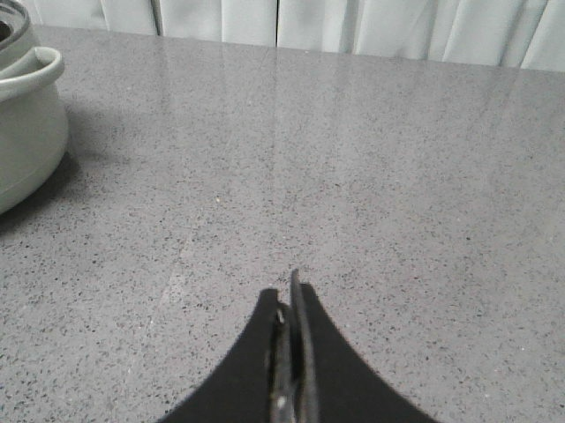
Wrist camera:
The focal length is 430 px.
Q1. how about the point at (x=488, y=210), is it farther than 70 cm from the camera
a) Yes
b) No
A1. b

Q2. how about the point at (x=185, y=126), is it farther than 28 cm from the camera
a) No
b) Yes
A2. b

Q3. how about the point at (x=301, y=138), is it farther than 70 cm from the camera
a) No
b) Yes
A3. a

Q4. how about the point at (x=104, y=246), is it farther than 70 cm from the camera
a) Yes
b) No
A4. b

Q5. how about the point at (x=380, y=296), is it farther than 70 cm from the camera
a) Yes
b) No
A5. b

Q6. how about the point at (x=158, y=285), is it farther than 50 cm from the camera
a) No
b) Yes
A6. a

